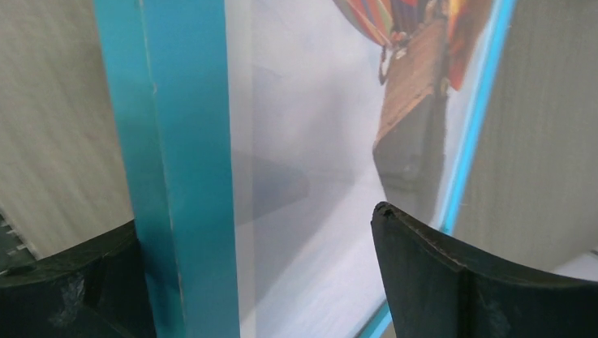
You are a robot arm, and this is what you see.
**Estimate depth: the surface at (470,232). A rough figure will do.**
44 centimetres

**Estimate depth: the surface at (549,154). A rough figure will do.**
44 centimetres

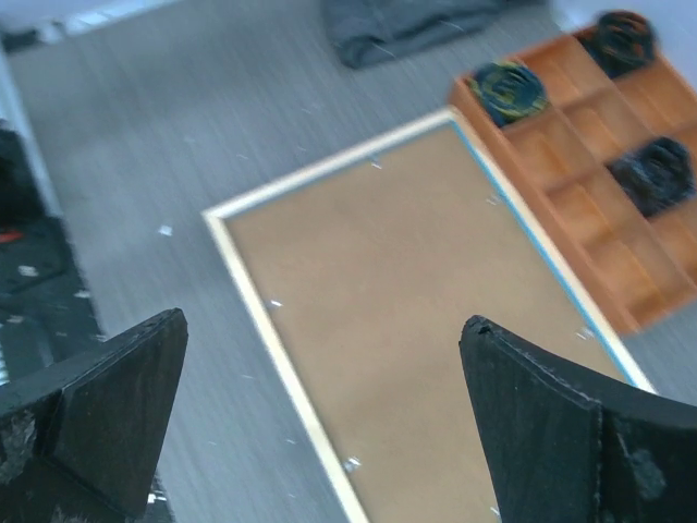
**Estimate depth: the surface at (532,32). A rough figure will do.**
66 centimetres

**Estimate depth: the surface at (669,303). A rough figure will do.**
50 centimetres

